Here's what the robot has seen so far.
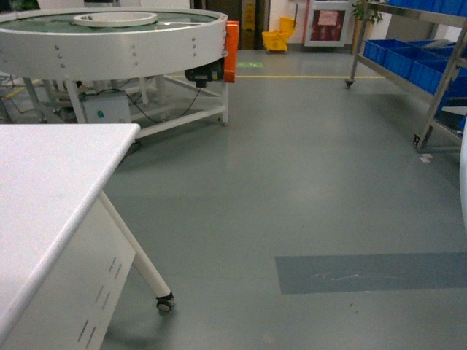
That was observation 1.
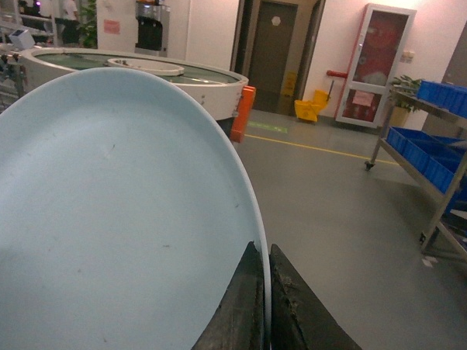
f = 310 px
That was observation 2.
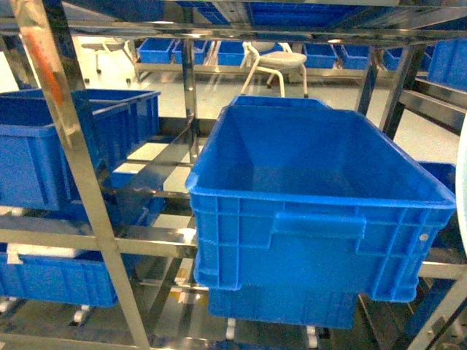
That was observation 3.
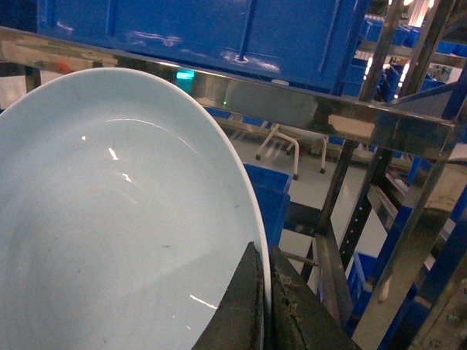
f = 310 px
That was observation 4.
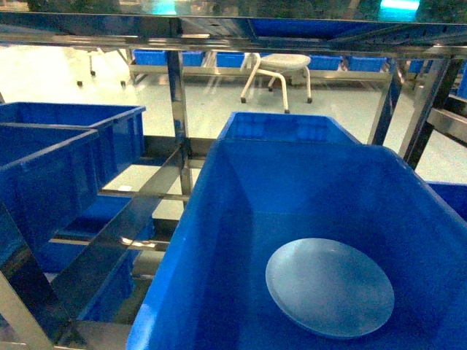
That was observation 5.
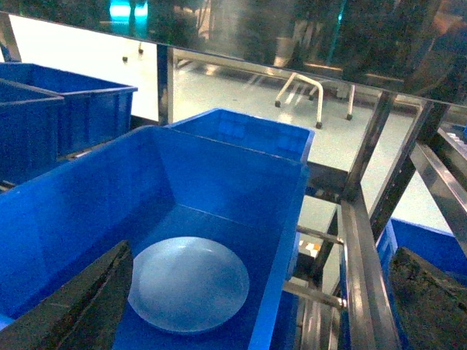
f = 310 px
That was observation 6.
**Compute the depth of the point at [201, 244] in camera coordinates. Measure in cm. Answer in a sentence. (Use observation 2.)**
It's 11.6 centimetres away.

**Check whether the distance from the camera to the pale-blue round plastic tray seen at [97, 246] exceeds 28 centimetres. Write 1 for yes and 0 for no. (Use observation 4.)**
0

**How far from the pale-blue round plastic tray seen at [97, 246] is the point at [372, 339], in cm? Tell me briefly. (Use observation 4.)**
Looks like 43.7 centimetres.

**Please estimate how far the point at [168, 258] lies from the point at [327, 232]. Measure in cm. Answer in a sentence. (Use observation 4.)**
It comes to 98.1 centimetres.

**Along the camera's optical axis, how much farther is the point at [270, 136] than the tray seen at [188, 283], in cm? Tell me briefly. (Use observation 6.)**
Just about 54.2 centimetres.

